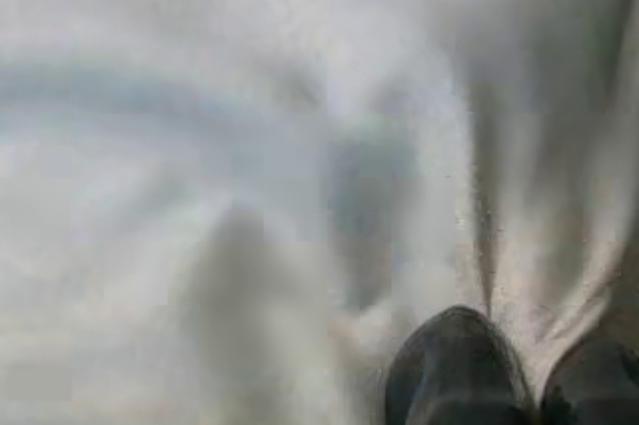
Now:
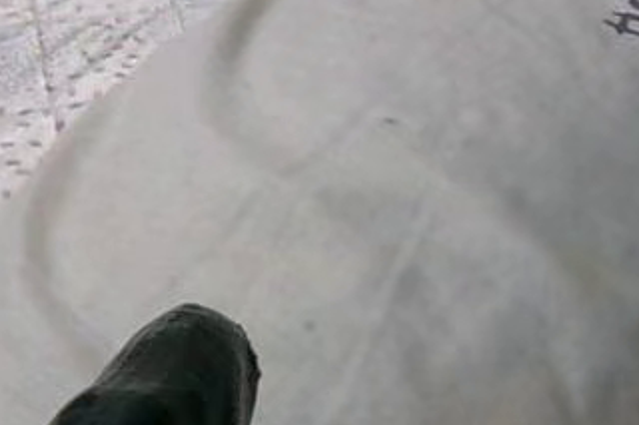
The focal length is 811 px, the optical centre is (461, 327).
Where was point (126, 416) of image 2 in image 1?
on the gripper
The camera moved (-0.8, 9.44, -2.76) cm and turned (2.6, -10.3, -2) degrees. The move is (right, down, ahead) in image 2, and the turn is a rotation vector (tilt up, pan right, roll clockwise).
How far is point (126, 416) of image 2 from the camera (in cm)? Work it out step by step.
Same point in image 1: it moves with the camera, so can't triangulate
Depth by eye ~ 7.1 cm
